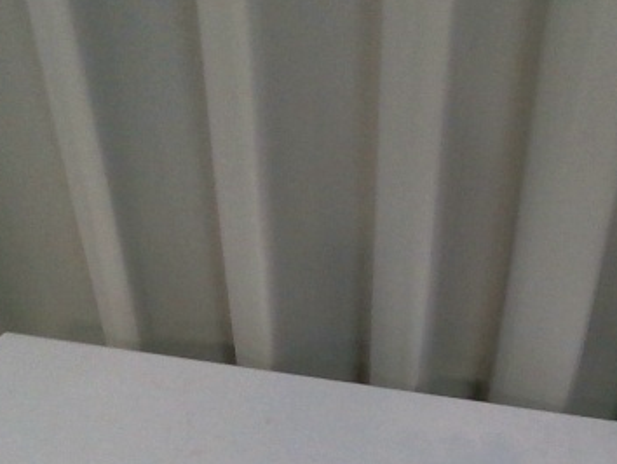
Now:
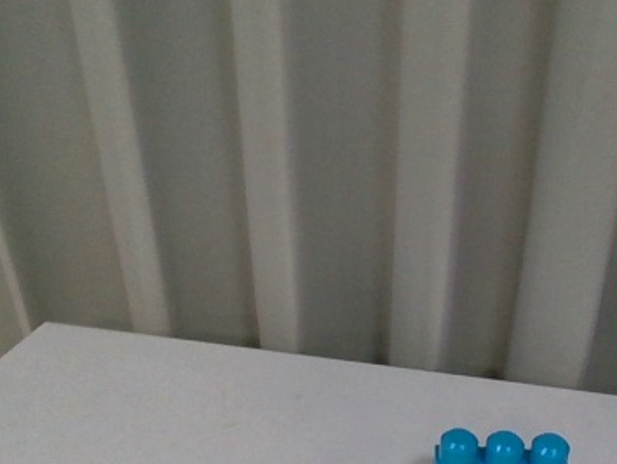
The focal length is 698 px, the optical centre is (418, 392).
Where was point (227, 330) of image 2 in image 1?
[200, 337]
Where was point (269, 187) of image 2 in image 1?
[239, 195]
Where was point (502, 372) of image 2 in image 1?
[487, 387]
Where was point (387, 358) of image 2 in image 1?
[367, 371]
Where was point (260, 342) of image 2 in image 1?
[234, 353]
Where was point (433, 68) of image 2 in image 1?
[412, 72]
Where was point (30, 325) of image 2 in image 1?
out of view
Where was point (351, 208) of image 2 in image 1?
[327, 216]
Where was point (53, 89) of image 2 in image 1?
[7, 85]
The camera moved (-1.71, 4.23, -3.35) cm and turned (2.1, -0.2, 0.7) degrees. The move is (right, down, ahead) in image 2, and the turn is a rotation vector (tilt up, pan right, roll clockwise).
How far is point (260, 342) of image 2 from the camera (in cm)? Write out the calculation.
In image 1: (234, 353)
Lens distortion: small
Without the rotation = (234, 353) rotated by (-2.1, 0.2, -0.7) degrees = (237, 381)
Shift in y = 381 - 342 = 39 px
Pixels from centre = 381 - 392 = -11 px
Depth = (focal length · move down - pixels from centre · move ahead) / shift = (698 · 4.23 - (-11) · (-3.35)) / 39 = (2952.54 - 36.85) / 39 = 2915.69 / 39 = 74.8 cm
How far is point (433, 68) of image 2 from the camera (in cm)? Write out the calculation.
In image 1: (412, 72)
Lens distortion: small
Without the rotation = (412, 72) rotated by (-2.1, 0.2, -0.7) degrees = (411, 103)
Shift in y = 103 - 68 = 35 px
Pixels from centre = 103 - 392 = -289 px
Depth = (focal length · move down - pixels from centre · move ahead) / shift = (698 · 4.23 - (-289) · (-3.35)) / 35 = (2952.54 - 968.15) / 35 = 1984.39 / 35 = 56.7 cm
